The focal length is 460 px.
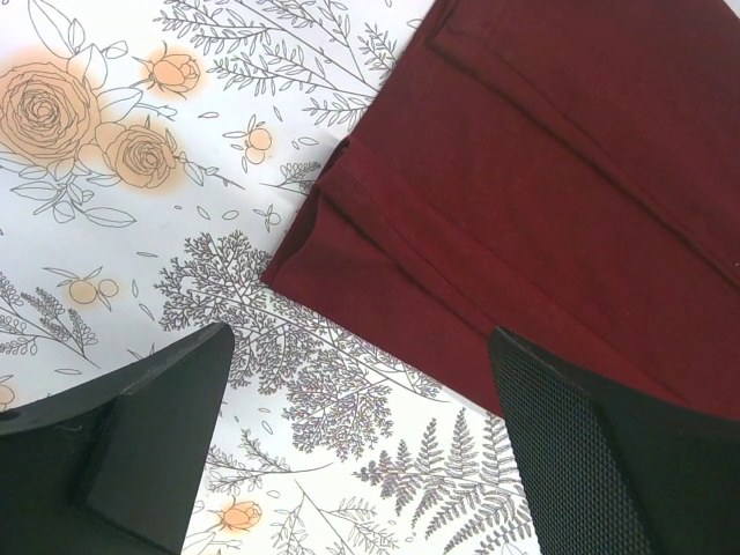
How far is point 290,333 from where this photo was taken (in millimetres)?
227

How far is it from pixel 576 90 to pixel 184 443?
238 mm

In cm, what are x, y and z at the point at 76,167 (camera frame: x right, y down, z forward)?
(-12.3, -5.0, 19.4)

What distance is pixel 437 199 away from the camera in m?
0.23

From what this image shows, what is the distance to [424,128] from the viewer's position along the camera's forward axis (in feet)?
0.72

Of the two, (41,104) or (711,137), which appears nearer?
(41,104)

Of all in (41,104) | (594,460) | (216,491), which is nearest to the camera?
(594,460)

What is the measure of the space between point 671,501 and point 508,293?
18.8 cm

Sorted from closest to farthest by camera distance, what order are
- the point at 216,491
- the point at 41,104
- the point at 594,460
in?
the point at 594,460 < the point at 41,104 < the point at 216,491

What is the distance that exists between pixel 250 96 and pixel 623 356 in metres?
0.25

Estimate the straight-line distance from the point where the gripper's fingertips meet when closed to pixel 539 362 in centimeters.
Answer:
6.0

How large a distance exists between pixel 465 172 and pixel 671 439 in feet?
0.60

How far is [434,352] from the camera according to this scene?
242 millimetres

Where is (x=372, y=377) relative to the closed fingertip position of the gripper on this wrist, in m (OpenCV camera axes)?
(0.008, 0.033, 0.090)

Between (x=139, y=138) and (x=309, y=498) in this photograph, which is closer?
(x=139, y=138)

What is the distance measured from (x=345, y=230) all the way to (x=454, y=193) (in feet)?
0.19

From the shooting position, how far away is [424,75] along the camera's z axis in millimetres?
214

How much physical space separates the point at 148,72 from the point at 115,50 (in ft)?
0.05

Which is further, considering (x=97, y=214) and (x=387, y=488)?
(x=387, y=488)

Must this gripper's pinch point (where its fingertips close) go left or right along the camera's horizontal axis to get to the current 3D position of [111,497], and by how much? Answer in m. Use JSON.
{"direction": "left", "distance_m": 0.044}

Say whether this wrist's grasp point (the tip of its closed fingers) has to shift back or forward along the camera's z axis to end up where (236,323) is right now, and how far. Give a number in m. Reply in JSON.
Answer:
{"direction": "forward", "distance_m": 0.071}

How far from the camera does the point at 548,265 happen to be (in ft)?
0.81

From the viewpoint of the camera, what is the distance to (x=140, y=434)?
0.299 feet

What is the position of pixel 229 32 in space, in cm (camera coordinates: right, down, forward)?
(-5.8, -10.9, 19.7)

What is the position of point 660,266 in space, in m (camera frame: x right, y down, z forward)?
(0.173, -0.009, 0.259)

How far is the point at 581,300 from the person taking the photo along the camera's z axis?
0.836 feet

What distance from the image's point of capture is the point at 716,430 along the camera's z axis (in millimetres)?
66
